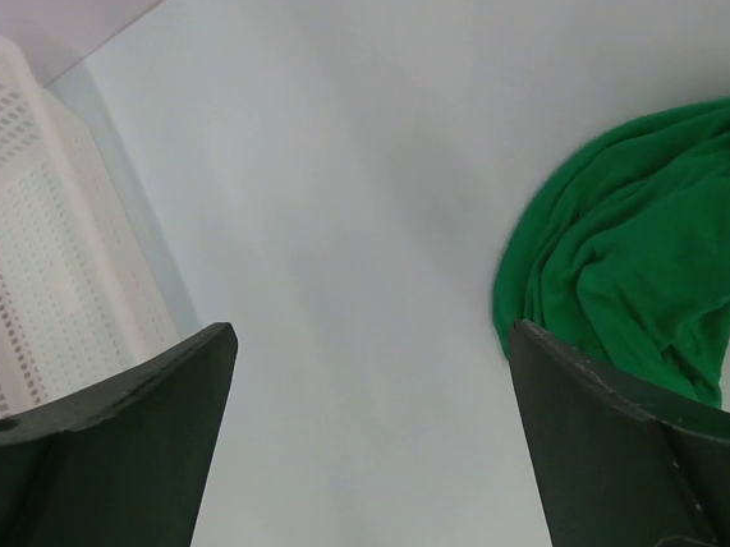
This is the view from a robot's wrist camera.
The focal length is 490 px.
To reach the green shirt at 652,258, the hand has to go right.
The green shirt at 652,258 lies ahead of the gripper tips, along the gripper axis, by 12.8 centimetres.
